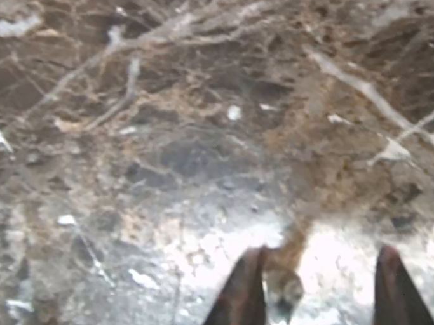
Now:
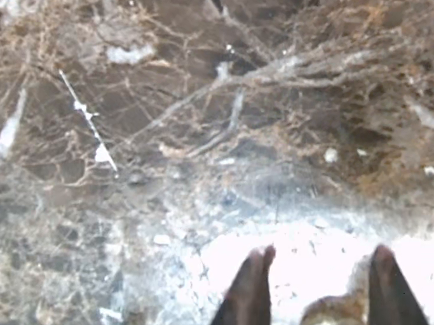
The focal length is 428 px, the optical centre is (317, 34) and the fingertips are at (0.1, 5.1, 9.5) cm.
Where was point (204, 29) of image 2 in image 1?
out of view
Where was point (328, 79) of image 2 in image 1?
[225, 34]
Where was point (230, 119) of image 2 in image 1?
[127, 86]
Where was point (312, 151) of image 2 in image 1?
[215, 110]
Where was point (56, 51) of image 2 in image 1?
out of view
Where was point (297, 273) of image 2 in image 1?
[210, 238]
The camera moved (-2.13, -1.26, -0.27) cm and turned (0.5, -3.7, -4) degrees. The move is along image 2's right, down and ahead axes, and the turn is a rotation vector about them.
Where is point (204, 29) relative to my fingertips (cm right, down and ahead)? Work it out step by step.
Same point in image 1: out of view, so can't triangulate
Depth by eye ≈ 12.9 cm
Right of the camera = (x − centre x) × depth ÷ focal length = (204 − 317) × 12.9 ÷ 428 = -3.4 cm
Down from the camera = (y − centre y) × depth ÷ focal length = (29 − 34) × 12.9 ÷ 428 = -0.2 cm
Offset = (right, down, depth) − fingertips = (-3.4, -0.2, 12.9) − (0.1, 5.1, 9.5) = (-3.5, -5.3, 3.4) cm
Between the fingers? no
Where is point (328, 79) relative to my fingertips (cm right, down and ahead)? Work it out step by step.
Same point in image 1: (225, 34)
Lens distortion: small
Corrected for the turn = (225, 34) rotated by (-0.5, 3.7, 4) degrees = (254, 32)
Parallax in x = 254 − 328 = -74 px
Pixels from centre = 254 − 317 = -63 px
Depth = (focal length × move right − pixels from centre × move ahead) ÷ parallax = (428 × (-2.13) − (-63) × (-0.27)) ÷ (-74) = (-911.64 − 17.01) ÷ (-74) = -928.65 ÷ (-74) = 12.5 cm
Right of the camera = (x − centre x) × depth ÷ focal length = (328 − 317) × 12.5 ÷ 428 = 0.3 cm
Down from the camera = (y − centre y) × depth ÷ focal length = (79 − 34) × 12.5 ÷ 428 = 1.3 cm
Offset = (right, down, depth) − fingertips = (0.3, 1.3, 12.5) − (0.1, 5.1, 9.5) = (0.2, -3.8, 3.0) cm
Between the fingers? no
